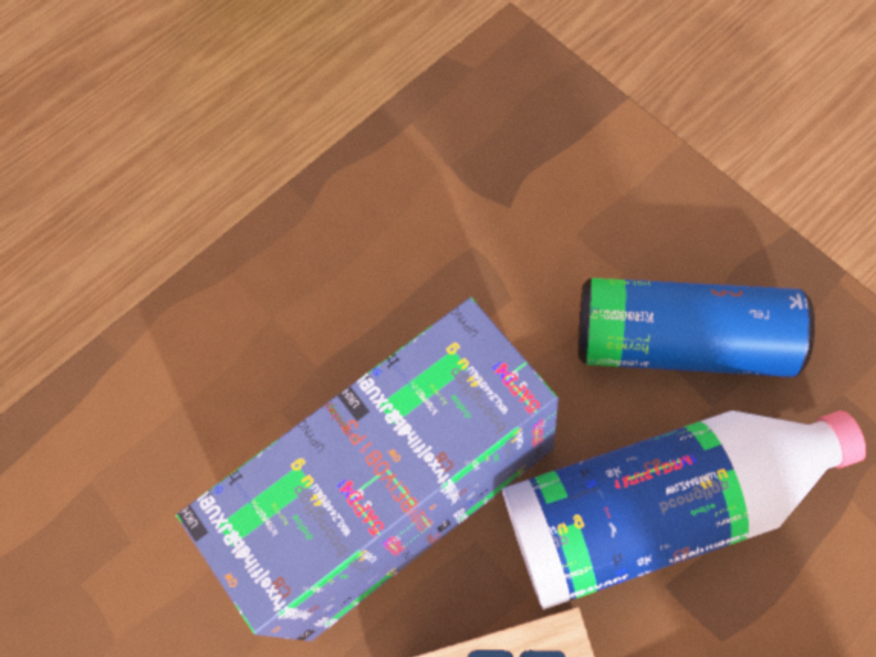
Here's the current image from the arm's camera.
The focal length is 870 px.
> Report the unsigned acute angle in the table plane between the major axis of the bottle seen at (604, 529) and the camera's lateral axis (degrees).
17
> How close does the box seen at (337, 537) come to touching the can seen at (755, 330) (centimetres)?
4.5
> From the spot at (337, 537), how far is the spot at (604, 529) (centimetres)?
13.7
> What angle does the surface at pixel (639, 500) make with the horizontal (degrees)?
1
